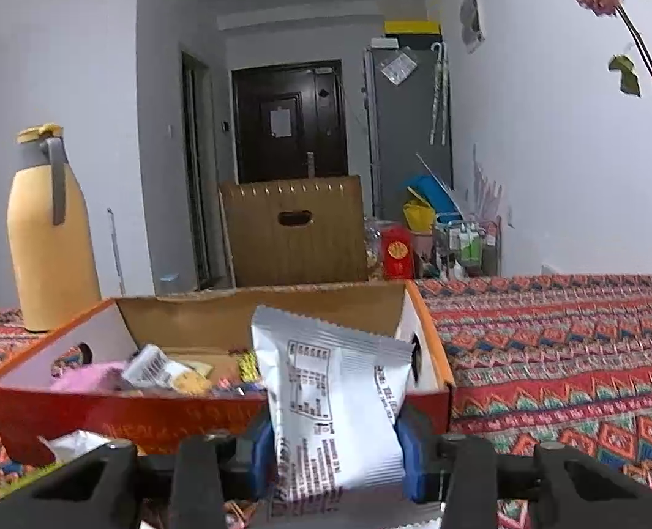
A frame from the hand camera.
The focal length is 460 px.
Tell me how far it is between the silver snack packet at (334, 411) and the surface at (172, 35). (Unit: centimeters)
Approx. 375.9 cm.

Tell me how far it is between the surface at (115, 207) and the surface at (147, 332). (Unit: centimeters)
Approx. 260.6 cm.

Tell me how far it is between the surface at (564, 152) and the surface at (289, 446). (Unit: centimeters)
Approx. 147.0 cm.

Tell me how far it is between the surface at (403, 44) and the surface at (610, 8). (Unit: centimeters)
Approx. 278.9 cm.

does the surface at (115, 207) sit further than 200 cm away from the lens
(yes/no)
Yes.

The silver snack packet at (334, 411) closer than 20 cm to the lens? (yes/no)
Yes.

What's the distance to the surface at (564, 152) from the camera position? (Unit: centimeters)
Approx. 129.0 cm.

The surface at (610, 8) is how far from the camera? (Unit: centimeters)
Approx. 45.9 cm.

